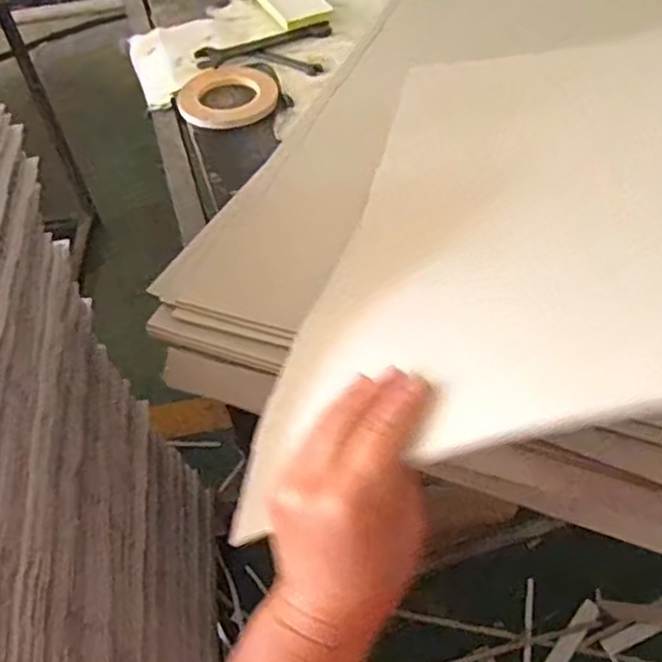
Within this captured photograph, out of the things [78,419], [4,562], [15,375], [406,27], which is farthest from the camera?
[406,27]

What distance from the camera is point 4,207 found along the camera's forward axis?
25.91 inches

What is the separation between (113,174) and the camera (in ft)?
7.200

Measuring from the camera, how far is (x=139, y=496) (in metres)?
1.014

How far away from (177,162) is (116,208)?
4.799ft

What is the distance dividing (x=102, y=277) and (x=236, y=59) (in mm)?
1346

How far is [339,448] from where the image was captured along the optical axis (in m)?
0.308

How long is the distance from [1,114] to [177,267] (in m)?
0.234

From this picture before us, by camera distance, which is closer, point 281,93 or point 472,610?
point 281,93

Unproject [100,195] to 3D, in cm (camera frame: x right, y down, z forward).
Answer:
(-71.7, -42.1, 215.5)

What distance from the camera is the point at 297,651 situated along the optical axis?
0.983ft

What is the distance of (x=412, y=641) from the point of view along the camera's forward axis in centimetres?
132.3

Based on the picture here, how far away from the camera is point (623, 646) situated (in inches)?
50.68

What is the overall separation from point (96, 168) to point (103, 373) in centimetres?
136.3

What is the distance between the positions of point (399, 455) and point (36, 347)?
509 millimetres

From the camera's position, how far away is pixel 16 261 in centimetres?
66.1

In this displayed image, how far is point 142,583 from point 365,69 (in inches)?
29.76

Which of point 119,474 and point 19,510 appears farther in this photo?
point 119,474

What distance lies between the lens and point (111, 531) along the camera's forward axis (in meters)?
0.865

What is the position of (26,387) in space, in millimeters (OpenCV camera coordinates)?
(-290, 54, 649)

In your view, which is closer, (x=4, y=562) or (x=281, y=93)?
(x=4, y=562)

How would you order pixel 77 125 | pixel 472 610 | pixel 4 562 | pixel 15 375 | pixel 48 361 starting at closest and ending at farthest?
pixel 4 562
pixel 15 375
pixel 48 361
pixel 472 610
pixel 77 125

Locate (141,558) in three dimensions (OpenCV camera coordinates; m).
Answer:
(-0.272, 0.326, 0.960)
